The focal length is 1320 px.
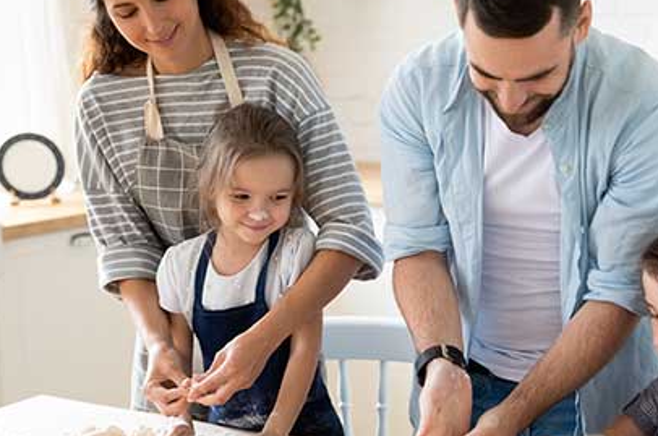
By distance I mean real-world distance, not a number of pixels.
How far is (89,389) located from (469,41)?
2.27 metres

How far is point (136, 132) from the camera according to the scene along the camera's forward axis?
2.18 metres

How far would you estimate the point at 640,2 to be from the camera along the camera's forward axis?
395 cm

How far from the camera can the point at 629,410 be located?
185 cm

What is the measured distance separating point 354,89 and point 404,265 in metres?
2.61

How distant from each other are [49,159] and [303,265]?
76.3 inches

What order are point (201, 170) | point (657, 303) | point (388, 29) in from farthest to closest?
point (388, 29), point (201, 170), point (657, 303)

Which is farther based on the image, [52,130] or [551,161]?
[52,130]

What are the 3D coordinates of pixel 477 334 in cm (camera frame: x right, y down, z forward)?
(24, 19, 210)

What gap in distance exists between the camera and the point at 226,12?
2190 millimetres

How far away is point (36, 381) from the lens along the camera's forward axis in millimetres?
3517

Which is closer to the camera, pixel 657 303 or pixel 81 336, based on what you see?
pixel 657 303

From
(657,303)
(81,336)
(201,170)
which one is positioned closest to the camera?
(657,303)

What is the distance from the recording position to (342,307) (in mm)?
3983

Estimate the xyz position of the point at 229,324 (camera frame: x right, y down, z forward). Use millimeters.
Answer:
(-158, 170, 2092)

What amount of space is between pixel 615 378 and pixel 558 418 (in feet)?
0.39

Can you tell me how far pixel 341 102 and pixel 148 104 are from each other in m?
2.50

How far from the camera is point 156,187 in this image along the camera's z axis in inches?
85.7

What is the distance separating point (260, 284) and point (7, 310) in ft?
4.99

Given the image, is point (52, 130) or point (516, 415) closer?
point (516, 415)

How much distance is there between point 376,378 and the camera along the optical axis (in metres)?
4.05

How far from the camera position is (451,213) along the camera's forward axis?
2015mm

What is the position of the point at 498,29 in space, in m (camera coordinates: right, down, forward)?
(0.21, -0.24, 1.66)
